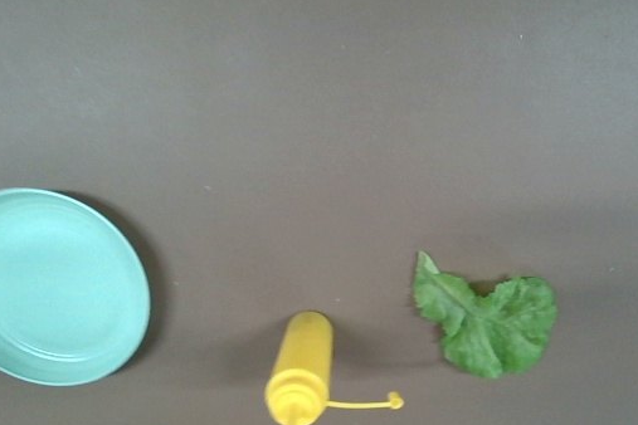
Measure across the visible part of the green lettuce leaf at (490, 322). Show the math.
Real size ≈ 14.2 cm
Edge pixels: (418, 306), (547, 335)
Size in the image = √((547 - 418)² + (335 - 306)²) = 132 px
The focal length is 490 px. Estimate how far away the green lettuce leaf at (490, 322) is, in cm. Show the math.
Depth = focal length · real size / size in the image = 490 · 14.2 / 132 = 52.7 cm
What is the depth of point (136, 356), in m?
0.51
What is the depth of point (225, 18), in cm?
42.1
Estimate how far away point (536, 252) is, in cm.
48.8
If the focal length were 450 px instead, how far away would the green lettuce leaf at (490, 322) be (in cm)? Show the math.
Depth = focal length · real size / size in the image = 450 · 14.2 / 132 = 48.4 cm
